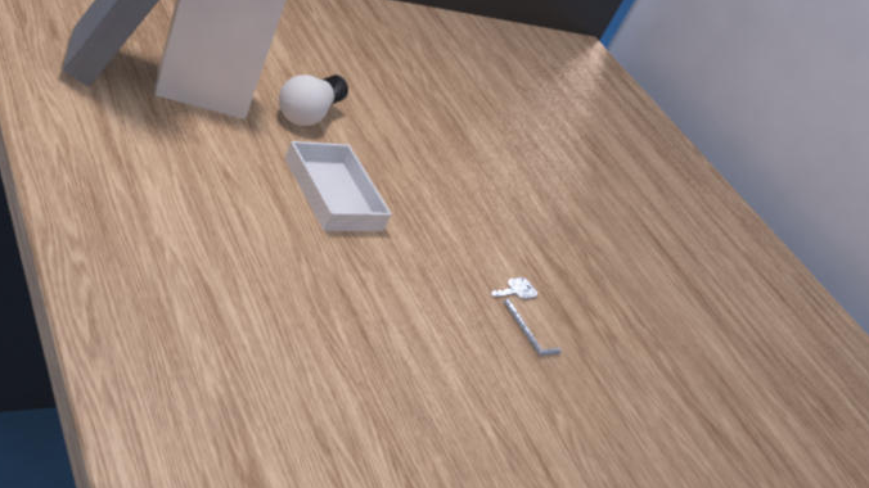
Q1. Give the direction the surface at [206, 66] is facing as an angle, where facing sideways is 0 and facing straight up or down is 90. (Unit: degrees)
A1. 0

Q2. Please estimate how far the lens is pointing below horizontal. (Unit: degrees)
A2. 34

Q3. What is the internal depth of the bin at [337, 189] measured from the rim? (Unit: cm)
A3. 1.7

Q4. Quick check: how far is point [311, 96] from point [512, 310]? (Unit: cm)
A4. 26.4

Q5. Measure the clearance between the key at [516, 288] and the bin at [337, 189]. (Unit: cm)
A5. 10.7

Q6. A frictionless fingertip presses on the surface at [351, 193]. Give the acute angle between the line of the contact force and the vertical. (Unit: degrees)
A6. 1

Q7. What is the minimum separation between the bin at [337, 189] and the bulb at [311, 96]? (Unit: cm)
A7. 3.5

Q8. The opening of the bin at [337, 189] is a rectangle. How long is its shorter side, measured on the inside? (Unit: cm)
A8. 5.5

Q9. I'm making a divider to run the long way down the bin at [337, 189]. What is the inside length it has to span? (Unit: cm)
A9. 9.1

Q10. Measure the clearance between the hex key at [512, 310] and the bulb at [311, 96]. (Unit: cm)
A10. 24.1

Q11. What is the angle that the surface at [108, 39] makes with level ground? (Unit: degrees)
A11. 90

